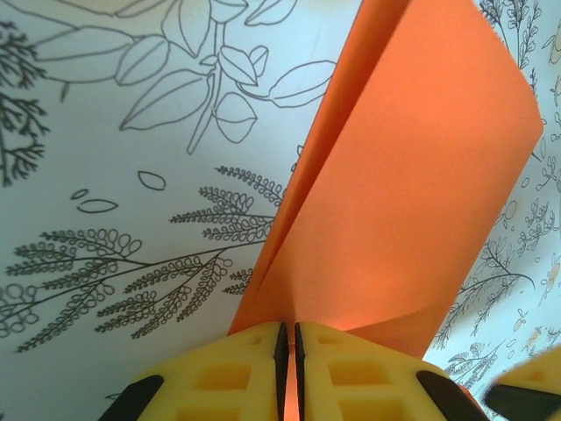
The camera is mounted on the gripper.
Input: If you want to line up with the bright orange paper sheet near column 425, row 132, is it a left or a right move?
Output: right
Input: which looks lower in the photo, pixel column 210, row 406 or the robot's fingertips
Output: pixel column 210, row 406
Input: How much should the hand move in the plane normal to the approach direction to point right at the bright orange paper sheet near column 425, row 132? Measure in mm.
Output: right 38; up 50
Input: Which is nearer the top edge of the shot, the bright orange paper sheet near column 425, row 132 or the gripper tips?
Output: the bright orange paper sheet near column 425, row 132
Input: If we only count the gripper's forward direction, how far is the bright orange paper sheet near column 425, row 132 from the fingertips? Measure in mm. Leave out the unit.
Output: 27
